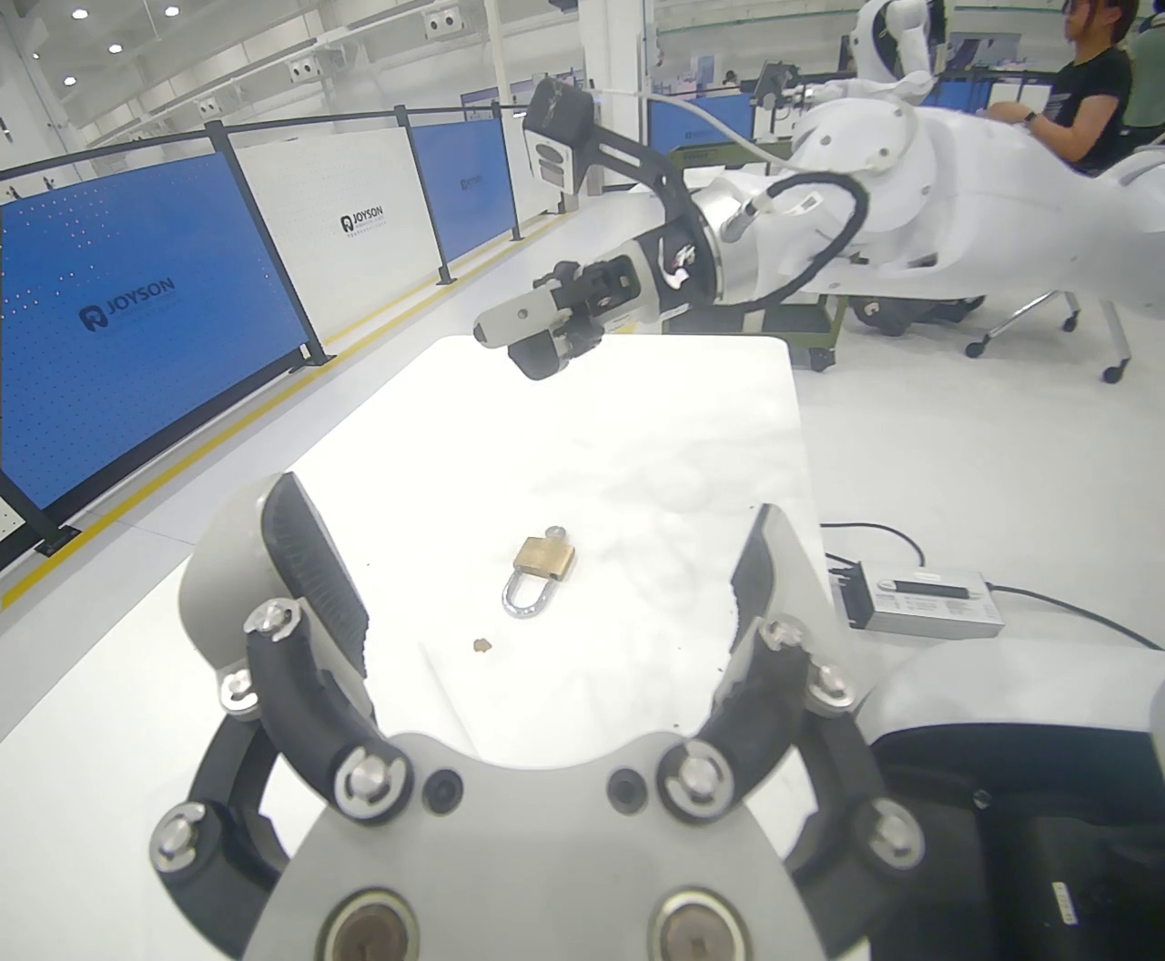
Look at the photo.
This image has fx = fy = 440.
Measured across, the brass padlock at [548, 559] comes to 4.1cm.
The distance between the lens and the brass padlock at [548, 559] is 36.9cm.
